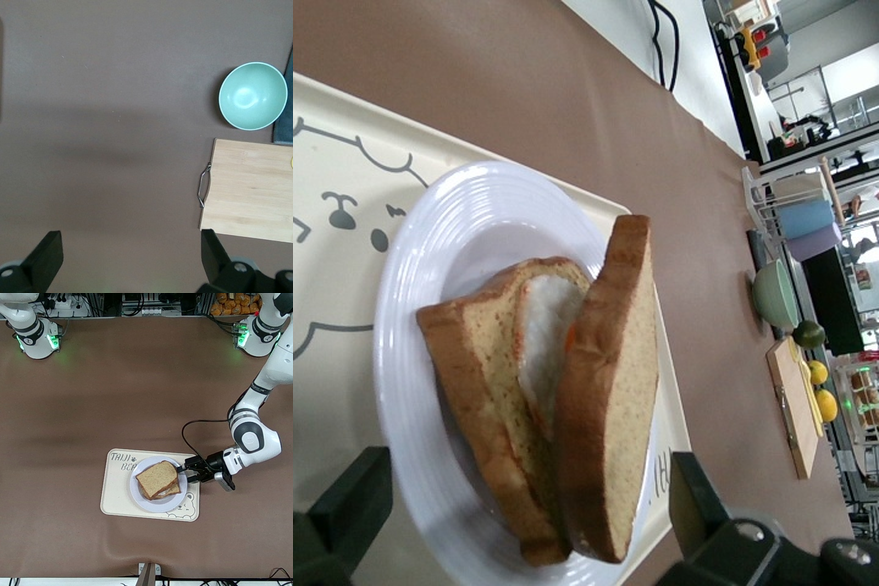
Operator: how to center the jaws on the egg slice at (547, 327)? left or right, up or down, how much
Measure in cm.
Robot: 0.4 cm to the right and 4.4 cm up.
Operator: Distance from the jaw tips to the egg slice at (547, 327) along the approach axis in cm?
Robot: 5.4 cm or so.
